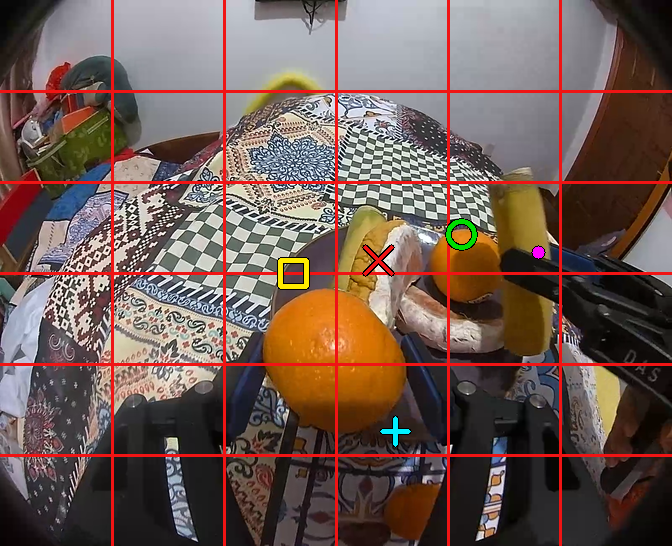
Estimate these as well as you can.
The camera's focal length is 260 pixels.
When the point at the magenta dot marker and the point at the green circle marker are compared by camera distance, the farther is the point at the green circle marker.
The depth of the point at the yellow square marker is 19.2cm.
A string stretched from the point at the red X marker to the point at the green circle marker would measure 8.9cm.
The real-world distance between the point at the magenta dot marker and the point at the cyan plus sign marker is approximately 12.5cm.
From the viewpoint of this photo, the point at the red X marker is 14.9cm away.
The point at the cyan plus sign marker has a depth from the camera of 12.0cm.
